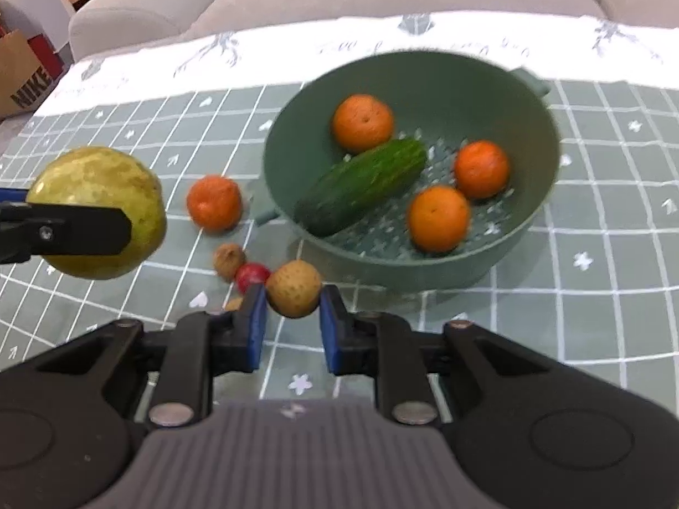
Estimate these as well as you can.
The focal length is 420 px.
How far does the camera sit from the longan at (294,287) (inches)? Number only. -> 5.6
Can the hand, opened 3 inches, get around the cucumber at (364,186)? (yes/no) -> yes
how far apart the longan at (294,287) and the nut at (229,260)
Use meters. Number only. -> 0.165
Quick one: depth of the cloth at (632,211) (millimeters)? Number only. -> 246
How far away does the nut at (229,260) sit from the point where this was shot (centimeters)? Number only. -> 30.1
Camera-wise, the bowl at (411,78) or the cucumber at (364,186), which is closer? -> cucumber
